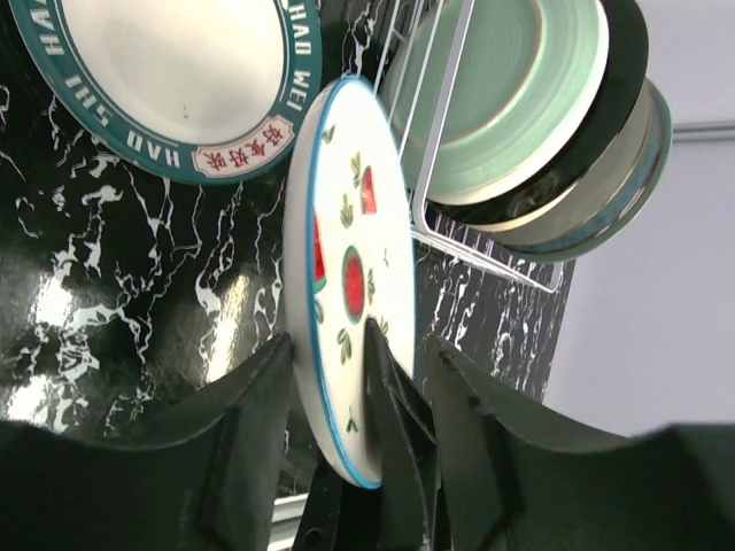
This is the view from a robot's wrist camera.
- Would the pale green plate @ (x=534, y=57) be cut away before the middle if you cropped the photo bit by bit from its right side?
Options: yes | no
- yes
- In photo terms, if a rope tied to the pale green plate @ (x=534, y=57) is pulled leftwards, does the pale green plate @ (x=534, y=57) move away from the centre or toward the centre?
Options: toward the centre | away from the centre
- toward the centre
